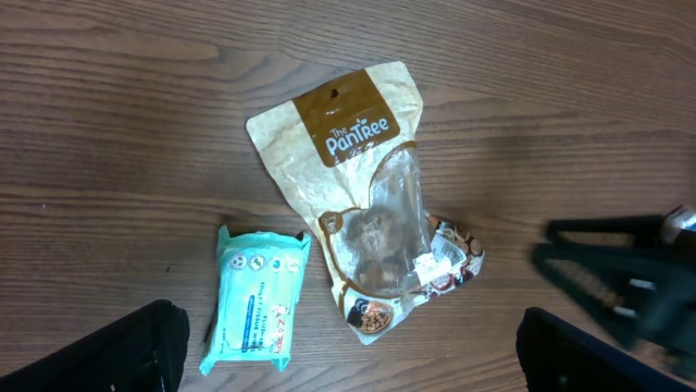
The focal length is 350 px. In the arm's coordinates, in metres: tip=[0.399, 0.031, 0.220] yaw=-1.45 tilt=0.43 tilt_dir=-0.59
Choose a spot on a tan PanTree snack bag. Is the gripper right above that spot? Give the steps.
Tan PanTree snack bag: at (332, 137)
Going straight down, the gripper lands at: (275, 201)
Error right in the image: about 0.044 m
Error up in the image: about 0.056 m
Image right, in the arm's axes = (cos(yaw), sin(yaw)) = (cos(-1.45), sin(-1.45)) = (0.121, -0.993)
Image up, in the arm's axes = (-sin(yaw), cos(yaw)) = (0.993, 0.121)
Move = error right * image right + error up * image up = 0.044 * (0.121, -0.993) + 0.056 * (0.993, 0.121) = (0.061, -0.037) m
Goal = tip + move = (0.399, 0.031) + (0.061, -0.037) = (0.460, -0.006) m
Distance to move = sqrt(0.061^2 + (-0.037)^2) = 0.071 m
Lined up (within 0.02 m)? 0.071 >= 0.02, so no
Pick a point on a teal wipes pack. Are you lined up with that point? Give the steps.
Teal wipes pack: at (262, 257)
Going straight down, the gripper lands at: (275, 201)
Error right in the image: about -0.013 m
Error up in the image: about -0.043 m
Image right, in the arm's axes = (cos(yaw), sin(yaw)) = (cos(-1.45), sin(-1.45)) = (0.121, -0.993)
Image up, in the arm's axes = (-sin(yaw), cos(yaw)) = (0.993, 0.121)
Move = error right * image right + error up * image up = -0.013 * (0.121, -0.993) + (-0.043) * (0.993, 0.121) = (-0.044, 0.008) m
Goal = tip + move = (0.399, 0.031) + (-0.044, 0.008) = (0.355, 0.039) m
Distance to move = sqrt((-0.044)^2 + 0.008^2) = 0.045 m
Lined up (within 0.02 m)? 0.045 >= 0.02, so no
